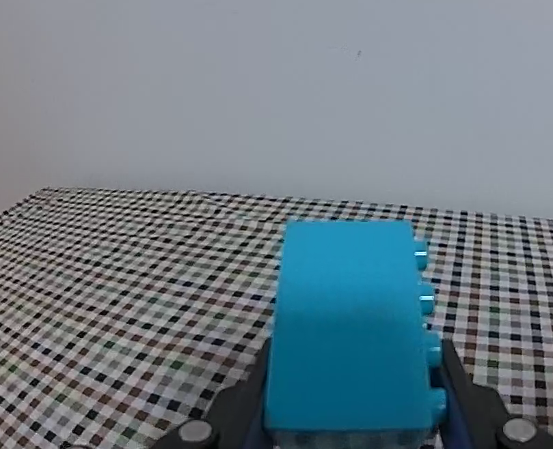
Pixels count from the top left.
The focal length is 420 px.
How far back from the lens is the spot at (536, 34)?
1. 47.7 centimeters 2. 26.0 centimeters 3. 14.1 centimeters
Answer: 2
Give me the range from the camera to the spot at (459, 222).
1. 31.2 centimeters 2. 61.1 centimeters
Answer: 1
depth from camera for the spot at (161, 367)
1. 20.7 centimeters 2. 31.4 centimeters
Answer: 1
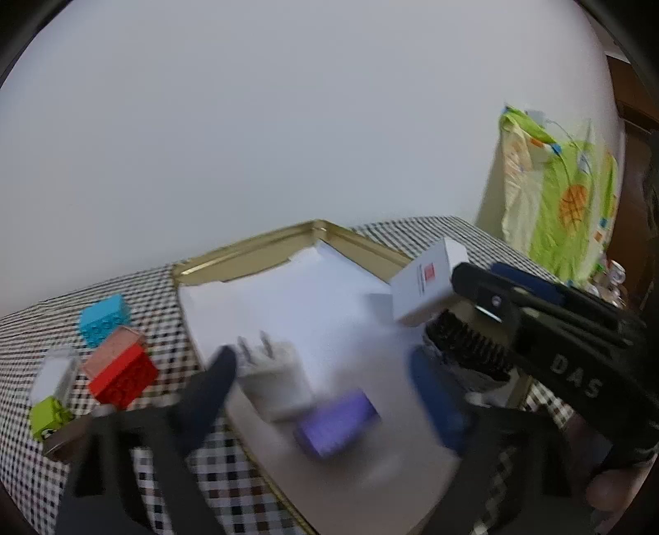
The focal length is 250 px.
How far back from the lens is the spot at (108, 326)?
1. 19.0 centimeters 2. 36.0 centimeters
Answer: 1
Give me the range from the camera to the spot at (225, 201).
1. 65.3 centimeters 2. 15.4 centimeters 3. 31.7 centimeters 4. 7.5 centimeters
Answer: 3
depth from camera for the spot at (276, 315)
1. 12.0 centimeters 2. 6.0 centimeters 3. 47.9 centimeters 4. 24.0 centimeters
Answer: 4
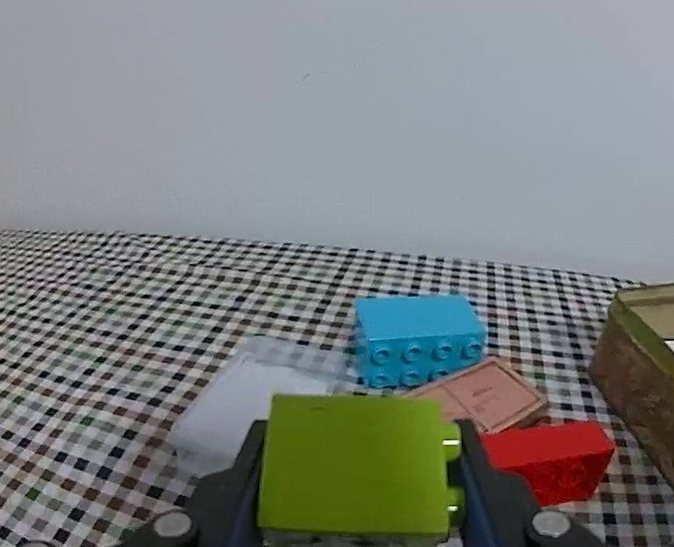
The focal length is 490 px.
How far back from the lens is the spot at (370, 452)?
1. 9.5 centimeters 2. 3.4 centimeters 3. 5.7 centimeters
Answer: 1
Give me the range from the camera to the spot at (400, 13).
1. 20.6 centimeters 2. 14.1 centimeters 3. 43.8 centimeters 4. 30.0 centimeters
Answer: 4
depth from camera for the spot at (255, 538)
1. 4.5 centimeters 2. 8.6 centimeters 3. 16.6 centimeters 4. 2.3 centimeters
Answer: 2
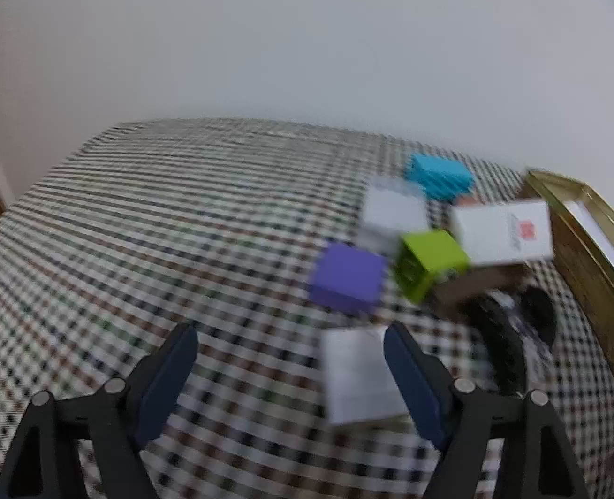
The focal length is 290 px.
How far back from the lens is the spot at (223, 461)?
1. 14.2 centimeters 2. 9.7 centimeters
Answer: 2
Give me the range from the camera to the spot at (534, 266).
1. 10.6 centimeters 2. 19.7 centimeters
Answer: 2
depth from camera for the spot at (114, 203)
1. 22.3 centimeters 2. 32.0 centimeters
Answer: 1
